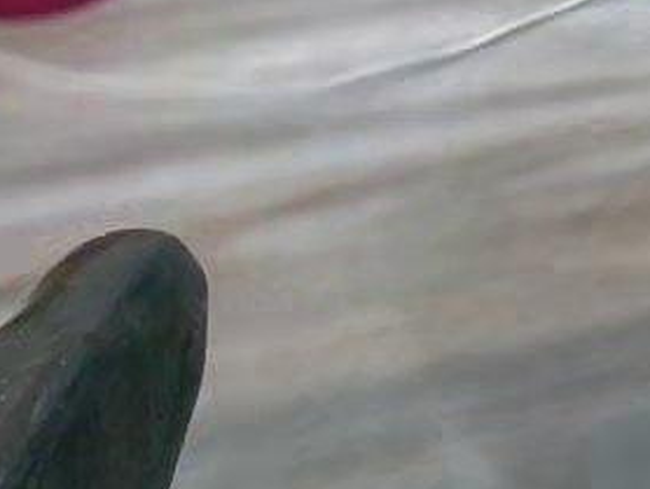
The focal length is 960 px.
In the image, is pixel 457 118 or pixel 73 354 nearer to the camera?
pixel 73 354

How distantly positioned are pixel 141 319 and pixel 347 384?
0.133 meters

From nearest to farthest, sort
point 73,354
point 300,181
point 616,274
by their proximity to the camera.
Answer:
point 73,354, point 616,274, point 300,181

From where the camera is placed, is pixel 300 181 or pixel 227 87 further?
pixel 227 87

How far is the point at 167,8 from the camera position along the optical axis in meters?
0.419

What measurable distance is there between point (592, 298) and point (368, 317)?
2.24 inches

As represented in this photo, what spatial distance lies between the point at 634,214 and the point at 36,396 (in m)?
0.226

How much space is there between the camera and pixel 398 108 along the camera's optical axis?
13.00 inches

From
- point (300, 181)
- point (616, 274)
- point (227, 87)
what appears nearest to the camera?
point (616, 274)

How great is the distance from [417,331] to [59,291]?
0.151m

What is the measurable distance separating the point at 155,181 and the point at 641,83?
0.178 m

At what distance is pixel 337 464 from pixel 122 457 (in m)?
0.119

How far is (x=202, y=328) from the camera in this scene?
0.347 ft

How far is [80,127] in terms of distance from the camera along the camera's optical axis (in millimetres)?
327

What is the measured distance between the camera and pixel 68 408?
2.78 inches

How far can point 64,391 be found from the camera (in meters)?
0.071

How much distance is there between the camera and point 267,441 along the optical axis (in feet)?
0.661

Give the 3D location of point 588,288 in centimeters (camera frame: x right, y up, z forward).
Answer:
(6.7, -1.1, 23.8)

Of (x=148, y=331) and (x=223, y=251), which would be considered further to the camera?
(x=223, y=251)

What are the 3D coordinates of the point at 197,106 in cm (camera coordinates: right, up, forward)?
(-4.3, 4.8, 33.8)

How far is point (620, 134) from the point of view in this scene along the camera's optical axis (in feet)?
1.009

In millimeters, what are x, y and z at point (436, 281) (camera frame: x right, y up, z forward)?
(29, -10, 245)

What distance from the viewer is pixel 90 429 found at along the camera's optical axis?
7.3cm
